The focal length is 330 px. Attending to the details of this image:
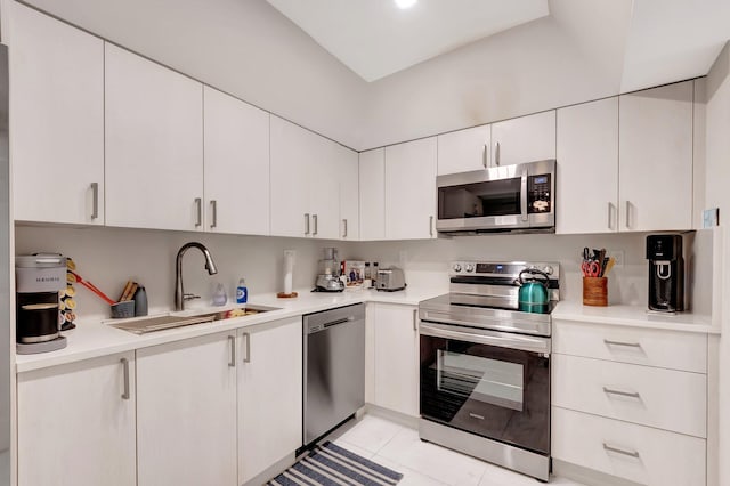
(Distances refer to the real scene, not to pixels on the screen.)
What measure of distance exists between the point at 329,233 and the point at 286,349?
1014mm

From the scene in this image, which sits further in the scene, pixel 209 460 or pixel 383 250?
pixel 383 250

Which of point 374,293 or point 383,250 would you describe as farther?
point 383,250

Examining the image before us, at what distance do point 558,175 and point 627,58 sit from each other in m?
0.70

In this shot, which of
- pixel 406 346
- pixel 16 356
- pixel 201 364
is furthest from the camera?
pixel 406 346

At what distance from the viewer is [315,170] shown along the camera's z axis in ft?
8.10

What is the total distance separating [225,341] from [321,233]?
1143mm

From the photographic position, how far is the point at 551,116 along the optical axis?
2.06m

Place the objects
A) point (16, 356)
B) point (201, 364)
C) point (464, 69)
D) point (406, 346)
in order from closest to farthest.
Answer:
point (16, 356), point (201, 364), point (464, 69), point (406, 346)

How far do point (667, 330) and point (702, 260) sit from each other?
43 centimetres

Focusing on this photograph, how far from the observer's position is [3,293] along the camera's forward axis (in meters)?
0.89

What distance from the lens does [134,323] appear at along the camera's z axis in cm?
166

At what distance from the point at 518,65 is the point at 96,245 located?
233cm

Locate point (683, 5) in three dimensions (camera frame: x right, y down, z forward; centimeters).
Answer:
(103, -77, 106)

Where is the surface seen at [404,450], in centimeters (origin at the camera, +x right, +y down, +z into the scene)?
(24, 129, 205)

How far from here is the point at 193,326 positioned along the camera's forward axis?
1.47m

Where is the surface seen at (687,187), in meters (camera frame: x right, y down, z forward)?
(1.67, -0.29, 1.71)

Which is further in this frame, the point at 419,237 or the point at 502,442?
the point at 419,237

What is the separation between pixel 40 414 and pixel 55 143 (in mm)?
947

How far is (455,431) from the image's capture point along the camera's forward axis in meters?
2.01

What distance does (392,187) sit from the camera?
2719 millimetres

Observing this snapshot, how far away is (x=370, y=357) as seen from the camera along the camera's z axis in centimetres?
239

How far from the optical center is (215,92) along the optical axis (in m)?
1.78
